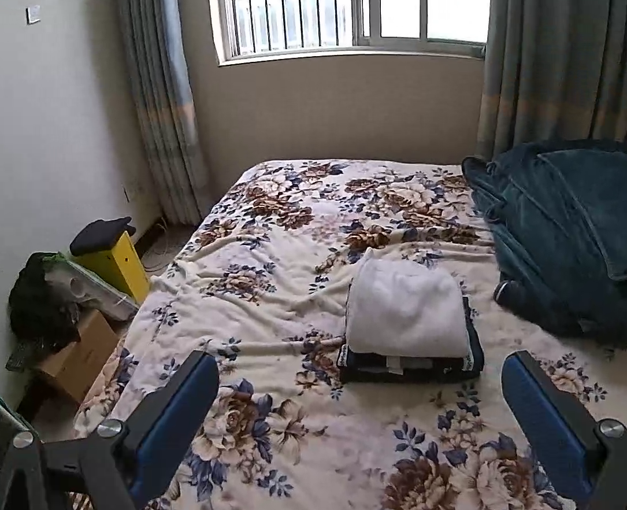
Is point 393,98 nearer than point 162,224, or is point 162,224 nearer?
point 393,98

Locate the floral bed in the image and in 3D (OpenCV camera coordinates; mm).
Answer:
(298, 436), at (-40, 358, 630)

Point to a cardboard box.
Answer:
(78, 355)

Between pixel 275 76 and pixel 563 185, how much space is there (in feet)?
4.88

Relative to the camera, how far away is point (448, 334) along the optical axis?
0.67m

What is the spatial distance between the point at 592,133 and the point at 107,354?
103.17 inches

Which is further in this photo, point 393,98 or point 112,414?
point 393,98

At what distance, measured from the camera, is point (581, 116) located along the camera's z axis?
1263 mm

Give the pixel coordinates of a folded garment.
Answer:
[406, 314]

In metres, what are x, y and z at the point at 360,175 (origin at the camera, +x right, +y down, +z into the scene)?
(0.201, -0.348, 1.482)

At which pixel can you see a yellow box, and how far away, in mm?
(122,257), 1497 mm

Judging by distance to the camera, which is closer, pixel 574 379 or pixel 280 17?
pixel 574 379

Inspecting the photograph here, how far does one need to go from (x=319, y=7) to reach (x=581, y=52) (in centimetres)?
140.8

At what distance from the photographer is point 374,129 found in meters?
1.73

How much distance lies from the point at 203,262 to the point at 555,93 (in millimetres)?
1695

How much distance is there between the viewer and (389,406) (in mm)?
663

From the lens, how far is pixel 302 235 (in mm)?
1169

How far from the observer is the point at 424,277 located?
77.9 centimetres

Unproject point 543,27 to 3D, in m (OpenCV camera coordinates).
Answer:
(1.025, -1.080, 1.114)

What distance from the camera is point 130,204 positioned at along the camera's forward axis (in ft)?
6.40

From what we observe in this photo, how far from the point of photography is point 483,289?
0.91 m
